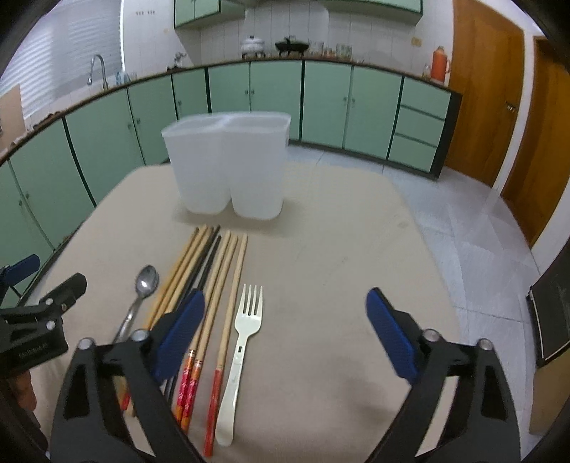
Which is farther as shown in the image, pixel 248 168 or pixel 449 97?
pixel 449 97

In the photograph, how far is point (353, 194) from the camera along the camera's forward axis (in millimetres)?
332

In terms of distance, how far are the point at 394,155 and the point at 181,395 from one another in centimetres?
179.6

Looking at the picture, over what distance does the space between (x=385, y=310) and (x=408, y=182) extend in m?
1.616

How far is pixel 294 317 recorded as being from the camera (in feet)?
0.617

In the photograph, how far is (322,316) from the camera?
18.8 cm

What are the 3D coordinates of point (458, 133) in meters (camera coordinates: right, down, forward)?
(1.678, -0.969, 1.463)

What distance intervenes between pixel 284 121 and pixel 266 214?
0.120 m

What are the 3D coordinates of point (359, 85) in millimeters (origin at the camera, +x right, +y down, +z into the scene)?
(520, -1050, 1235)

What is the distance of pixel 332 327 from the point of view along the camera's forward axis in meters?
0.181

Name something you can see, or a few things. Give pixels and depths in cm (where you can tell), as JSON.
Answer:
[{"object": "cream plastic fork", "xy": [242, 346], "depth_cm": 16.5}, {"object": "dark board", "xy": [552, 313]}, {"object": "metal spoon", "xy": [137, 303], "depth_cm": 18.6}, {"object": "white two-compartment plastic holder", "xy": [228, 164], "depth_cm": 23.7}]

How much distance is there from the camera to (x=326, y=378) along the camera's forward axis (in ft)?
0.481

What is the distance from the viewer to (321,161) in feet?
5.101

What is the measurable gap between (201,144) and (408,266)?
27.7 cm

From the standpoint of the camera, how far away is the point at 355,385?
0.140m

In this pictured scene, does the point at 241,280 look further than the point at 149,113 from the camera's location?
No

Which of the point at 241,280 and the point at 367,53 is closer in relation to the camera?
the point at 241,280

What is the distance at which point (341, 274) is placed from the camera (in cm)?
22.3
